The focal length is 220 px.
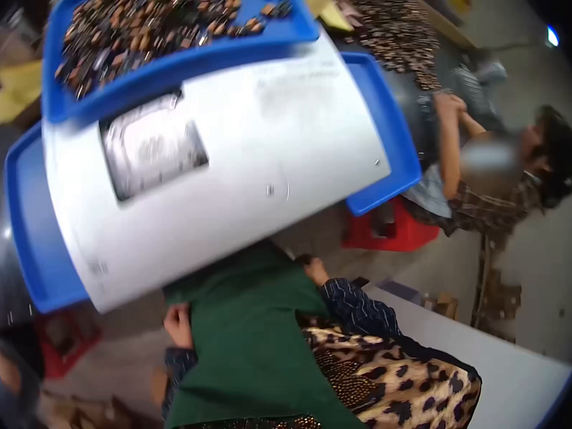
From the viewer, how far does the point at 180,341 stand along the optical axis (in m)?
0.34

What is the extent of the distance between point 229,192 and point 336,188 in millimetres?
114

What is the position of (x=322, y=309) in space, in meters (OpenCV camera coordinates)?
(0.069, 0.172, 0.370)

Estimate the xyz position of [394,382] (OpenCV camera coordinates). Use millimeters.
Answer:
(88, 130, 118)

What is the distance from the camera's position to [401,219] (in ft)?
2.68

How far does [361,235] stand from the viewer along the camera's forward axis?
3.277 ft

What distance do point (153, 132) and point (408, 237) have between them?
3.124 feet

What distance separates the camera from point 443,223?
62.2 centimetres

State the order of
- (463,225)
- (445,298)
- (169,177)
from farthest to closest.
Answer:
(445,298)
(463,225)
(169,177)

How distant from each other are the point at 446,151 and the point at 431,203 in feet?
0.75

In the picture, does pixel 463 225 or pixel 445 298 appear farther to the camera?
pixel 445 298

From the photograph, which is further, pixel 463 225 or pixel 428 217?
pixel 428 217

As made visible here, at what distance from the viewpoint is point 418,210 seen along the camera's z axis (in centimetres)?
69.8

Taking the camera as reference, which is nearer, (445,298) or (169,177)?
(169,177)

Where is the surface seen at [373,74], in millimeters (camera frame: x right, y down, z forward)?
(213, -332, 412)

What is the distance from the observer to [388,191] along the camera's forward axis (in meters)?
0.41

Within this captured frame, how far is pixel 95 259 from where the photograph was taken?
0.15 metres

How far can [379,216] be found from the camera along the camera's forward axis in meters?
1.64

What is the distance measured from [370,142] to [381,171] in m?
0.04

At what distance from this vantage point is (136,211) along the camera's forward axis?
165 millimetres

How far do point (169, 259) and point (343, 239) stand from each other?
3.767 ft

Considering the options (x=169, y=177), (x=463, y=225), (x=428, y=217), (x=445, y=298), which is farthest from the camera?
(x=445, y=298)

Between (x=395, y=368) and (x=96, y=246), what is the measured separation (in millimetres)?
285
